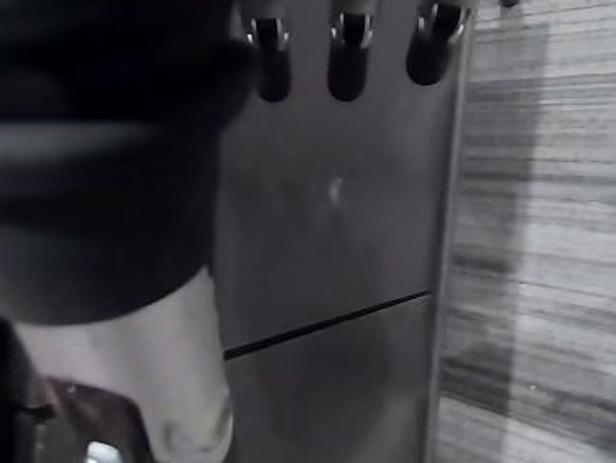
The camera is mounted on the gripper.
What is the distance between the surface at (224, 176) and the surface at (160, 389), measured point to point? No need to be exact.
16 cm

Need depth of the surface at (388, 306) from the camera. No need to be exact.
37 cm

Would you say the surface at (224, 176) lies more than 10 cm from where the camera is?
Yes

From this vantage point, how far off is the surface at (582, 109)? No need to be exact.
57 cm

